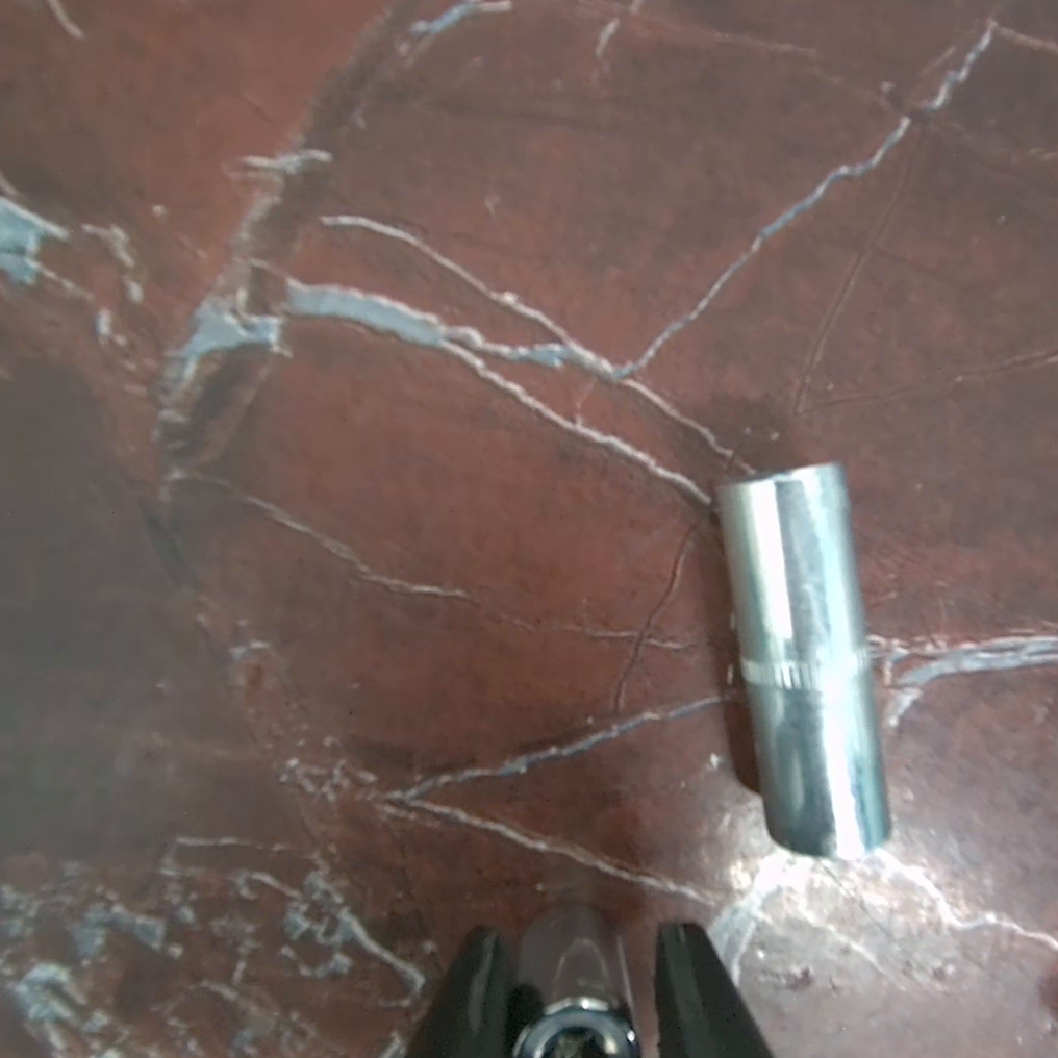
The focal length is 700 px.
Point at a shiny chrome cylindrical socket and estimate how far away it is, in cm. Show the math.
Pixel: (787, 530)
Edge pixels: (779, 473), (831, 856)
Span in pixels = √((831 − 779)² + (856 − 473)²) = 387 px
Actual span ≈ 4.7 cm
Distance = focal length × actual span ÷ span in pixels = 700 × 4.7 ÷ 387 = 8.5 cm
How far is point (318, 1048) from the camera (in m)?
0.106
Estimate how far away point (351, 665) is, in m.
0.102
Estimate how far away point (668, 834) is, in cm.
10.6
